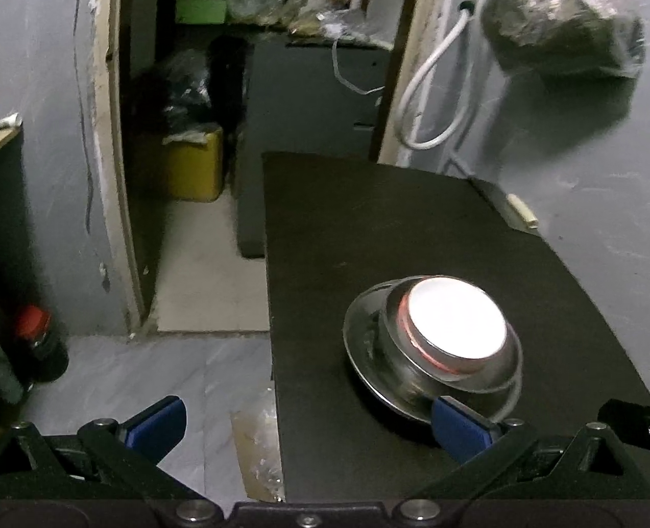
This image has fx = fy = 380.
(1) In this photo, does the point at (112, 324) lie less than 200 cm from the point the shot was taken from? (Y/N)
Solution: Y.
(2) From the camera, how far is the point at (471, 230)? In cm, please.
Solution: 56.0 cm.
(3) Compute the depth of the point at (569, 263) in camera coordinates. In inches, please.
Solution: 21.7 in.
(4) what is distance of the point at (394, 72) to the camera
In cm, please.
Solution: 91.4 cm.
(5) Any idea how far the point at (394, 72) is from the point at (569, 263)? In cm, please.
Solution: 65.9 cm.
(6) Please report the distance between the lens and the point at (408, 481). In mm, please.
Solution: 242 mm.
